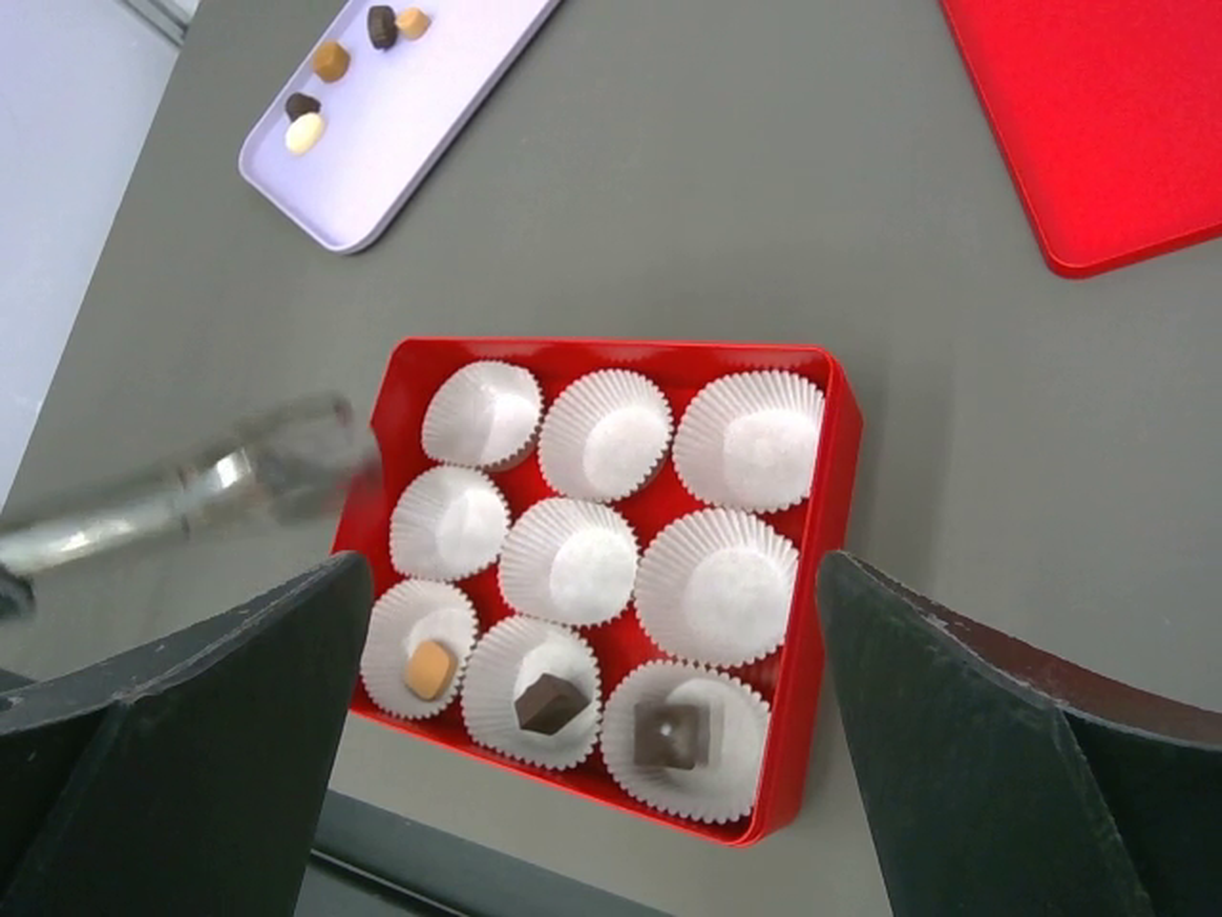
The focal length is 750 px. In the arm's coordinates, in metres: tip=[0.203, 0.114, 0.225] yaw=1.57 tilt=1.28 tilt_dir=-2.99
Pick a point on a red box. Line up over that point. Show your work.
Red box: pixel (787, 677)
Spot straight below the gripper: (780, 657)
Offset right in the image ≈ 0.001 m
Offset up in the image ≈ -0.007 m
Image right, in the arm's axes = (cos(yaw), sin(yaw)) = (cos(1.57), sin(1.57)) = (0.001, 1.000)
Image up, in the arm's axes = (-sin(yaw), cos(yaw)) = (-1.000, 0.001)
Move = offset right × image right + offset up × image up = 0.001 × (0.001, 1.000) + (-0.007) × (-1.000, 0.001) = (0.007, 0.001) m
Goal = tip + move = (0.203, 0.114) + (0.007, 0.001) = (0.210, 0.115) m
Distance to move = √(0.007² + 0.001²) = 0.007 m
Lined up before moving (within 0.02 m)? 0.007 < 0.02, so yes
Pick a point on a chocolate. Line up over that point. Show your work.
Chocolate: pixel (548, 705)
Spot straight below the gripper: (780, 657)
Offset right in the image ≈ -0.117 m
Offset up in the image ≈ -0.013 m
Image right, in the arm's axes = (cos(yaw), sin(yaw)) = (cos(1.57), sin(1.57)) = (0.001, 1.000)
Image up, in the arm's axes = (-sin(yaw), cos(yaw)) = (-1.000, 0.001)
Move = offset right × image right + offset up × image up = -0.117 × (0.001, 1.000) + (-0.013) × (-1.000, 0.001) = (0.013, -0.117) m
Goal = tip + move = (0.203, 0.114) + (0.013, -0.117) = (0.216, -0.003) m
Distance to move = √(0.013² + (-0.117)²) = 0.118 m
Lined up before moving (within 0.02 m)? 0.118 ≥ 0.02, so no
